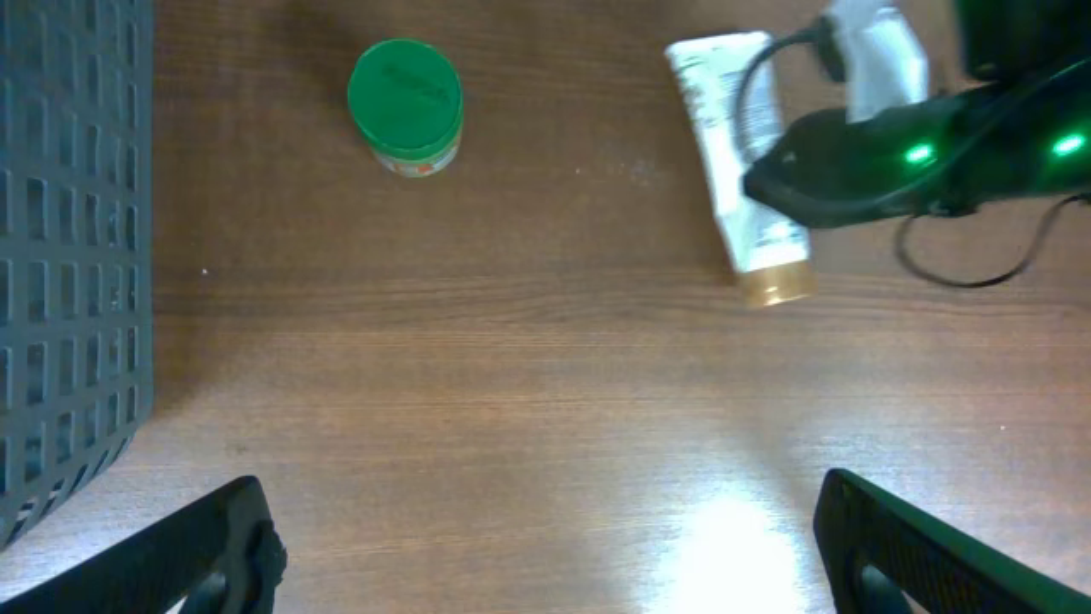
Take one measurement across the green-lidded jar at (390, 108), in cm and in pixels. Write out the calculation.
Actual size ≈ 6.4 cm
Opposite edges: (350, 108), (462, 108)
Apparent size = 462 - 350 = 112 px
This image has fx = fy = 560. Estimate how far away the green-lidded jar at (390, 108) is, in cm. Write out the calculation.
Depth = focal length * actual size / apparent size = 560 * 6.4 / 112 = 32.0 cm
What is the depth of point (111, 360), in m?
0.325
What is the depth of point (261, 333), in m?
0.393
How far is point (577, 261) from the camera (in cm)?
42.8
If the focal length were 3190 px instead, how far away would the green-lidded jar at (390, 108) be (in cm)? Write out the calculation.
Depth = focal length * actual size / apparent size = 3190 * 6.4 / 112 = 182.3 cm
